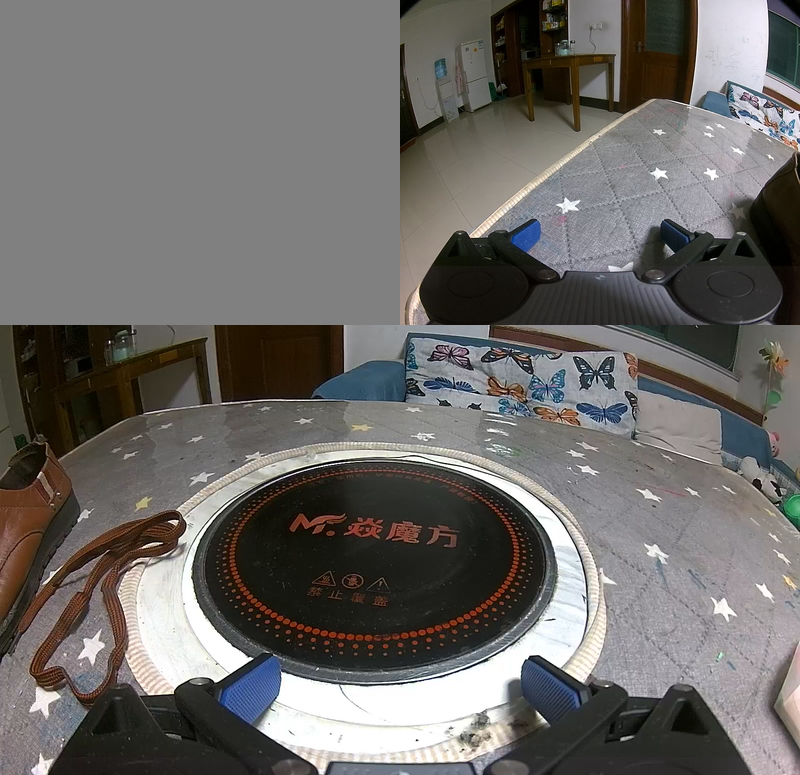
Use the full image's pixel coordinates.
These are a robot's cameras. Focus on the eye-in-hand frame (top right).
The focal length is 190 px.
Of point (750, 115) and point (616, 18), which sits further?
point (616, 18)

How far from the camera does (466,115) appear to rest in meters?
2.767

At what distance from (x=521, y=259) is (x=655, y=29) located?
2.479 metres

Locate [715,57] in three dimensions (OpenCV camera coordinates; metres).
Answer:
(1.149, -1.191, 1.307)

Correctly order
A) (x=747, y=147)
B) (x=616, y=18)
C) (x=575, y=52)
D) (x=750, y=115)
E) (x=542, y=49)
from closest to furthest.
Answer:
1. (x=747, y=147)
2. (x=750, y=115)
3. (x=616, y=18)
4. (x=575, y=52)
5. (x=542, y=49)

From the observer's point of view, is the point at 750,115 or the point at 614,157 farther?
the point at 750,115

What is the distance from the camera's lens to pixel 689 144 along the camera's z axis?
282 millimetres

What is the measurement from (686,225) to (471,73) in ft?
12.688

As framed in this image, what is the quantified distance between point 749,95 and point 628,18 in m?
1.515

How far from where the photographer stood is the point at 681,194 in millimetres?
190

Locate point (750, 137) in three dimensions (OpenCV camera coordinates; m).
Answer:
(0.361, -0.094, 0.333)

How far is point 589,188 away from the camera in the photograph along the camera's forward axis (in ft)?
0.657

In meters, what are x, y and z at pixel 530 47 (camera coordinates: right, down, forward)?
(-1.510, -2.786, 3.083)

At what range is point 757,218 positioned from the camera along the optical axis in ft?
0.466

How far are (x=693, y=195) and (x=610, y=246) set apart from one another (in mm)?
111

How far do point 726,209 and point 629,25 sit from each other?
7.427 feet

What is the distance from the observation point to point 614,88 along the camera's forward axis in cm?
216.8

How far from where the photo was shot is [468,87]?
2502 millimetres

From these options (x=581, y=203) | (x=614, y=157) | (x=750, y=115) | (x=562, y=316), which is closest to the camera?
(x=562, y=316)

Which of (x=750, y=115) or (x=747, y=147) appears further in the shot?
(x=750, y=115)

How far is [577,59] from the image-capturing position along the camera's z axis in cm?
142.3

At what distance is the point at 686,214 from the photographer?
16.8 cm

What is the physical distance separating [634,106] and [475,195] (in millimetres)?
2108
